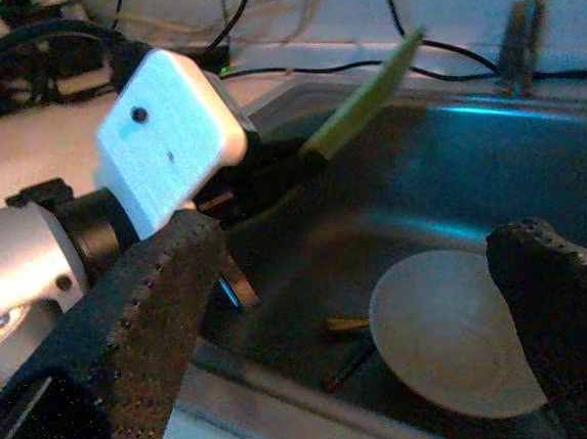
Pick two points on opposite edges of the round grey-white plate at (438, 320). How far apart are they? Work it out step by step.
Physical span ≈ 15.2 cm
Edges: (412, 256), (479, 418)
Span in the image = √((479 − 412)² + (418 − 256)²) = 175 px
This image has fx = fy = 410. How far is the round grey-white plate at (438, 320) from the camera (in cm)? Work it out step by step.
Depth = focal length × physical span ÷ span in the image = 410 × 15.2 ÷ 175 = 35.6 cm
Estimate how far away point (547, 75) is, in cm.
46.2
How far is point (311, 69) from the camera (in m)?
0.57
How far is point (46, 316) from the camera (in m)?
0.15
